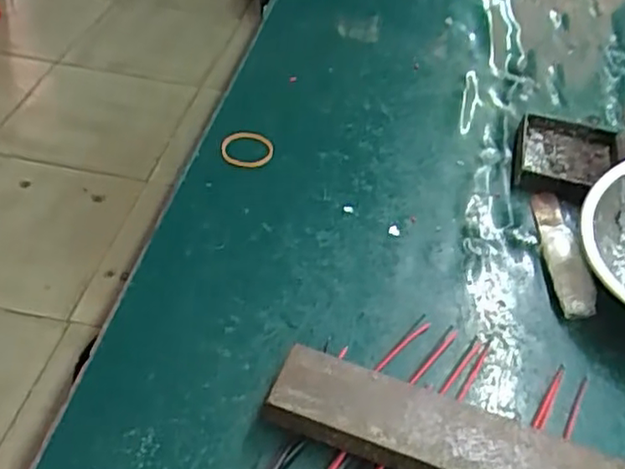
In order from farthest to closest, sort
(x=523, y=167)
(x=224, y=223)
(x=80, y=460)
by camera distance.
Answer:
(x=523, y=167), (x=224, y=223), (x=80, y=460)

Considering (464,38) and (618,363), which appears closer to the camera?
(618,363)

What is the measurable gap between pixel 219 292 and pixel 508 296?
0.155 metres

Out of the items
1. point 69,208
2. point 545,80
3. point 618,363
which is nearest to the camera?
point 618,363

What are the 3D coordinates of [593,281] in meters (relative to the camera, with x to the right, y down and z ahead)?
(0.152, 0.026, 0.357)

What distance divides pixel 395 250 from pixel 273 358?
0.100m

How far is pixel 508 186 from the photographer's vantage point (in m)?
0.422

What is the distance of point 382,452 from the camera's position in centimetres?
27.5

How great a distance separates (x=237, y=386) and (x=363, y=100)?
240mm

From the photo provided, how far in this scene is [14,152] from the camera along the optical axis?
1407 millimetres

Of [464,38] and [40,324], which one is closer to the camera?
[464,38]

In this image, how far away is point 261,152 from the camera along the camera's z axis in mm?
430

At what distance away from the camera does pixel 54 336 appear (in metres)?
1.092

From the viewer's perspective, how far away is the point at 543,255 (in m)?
0.377

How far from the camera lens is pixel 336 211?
0.393m

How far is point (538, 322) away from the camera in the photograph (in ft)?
1.143

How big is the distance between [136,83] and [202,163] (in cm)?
115.3

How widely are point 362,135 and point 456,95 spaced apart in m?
0.093

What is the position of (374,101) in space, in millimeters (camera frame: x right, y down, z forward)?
(44, -95, 472)

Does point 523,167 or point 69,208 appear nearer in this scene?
point 523,167

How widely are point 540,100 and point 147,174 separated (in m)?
1.000

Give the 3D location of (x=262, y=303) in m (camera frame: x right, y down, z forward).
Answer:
(-0.026, 0.036, 0.340)

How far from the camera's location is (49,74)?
1.510 metres
